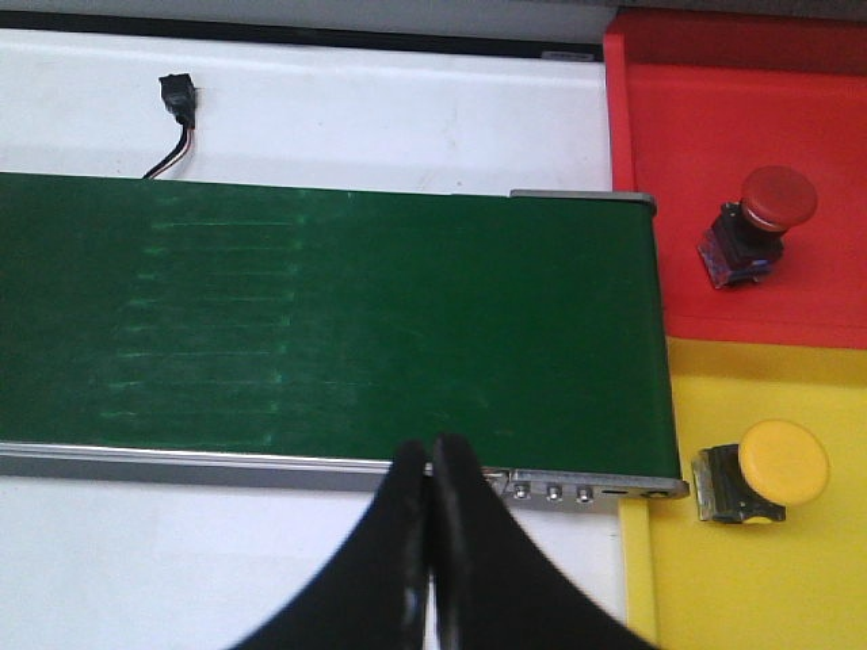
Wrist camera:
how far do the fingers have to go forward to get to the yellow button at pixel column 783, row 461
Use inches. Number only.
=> 6.1
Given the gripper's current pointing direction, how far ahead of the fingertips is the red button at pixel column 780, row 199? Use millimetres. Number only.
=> 256
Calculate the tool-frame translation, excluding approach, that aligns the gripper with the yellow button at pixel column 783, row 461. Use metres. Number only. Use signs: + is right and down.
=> 0.151, 0.095
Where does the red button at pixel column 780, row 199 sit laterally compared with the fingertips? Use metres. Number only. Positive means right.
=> 0.181
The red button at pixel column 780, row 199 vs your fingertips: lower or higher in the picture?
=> higher
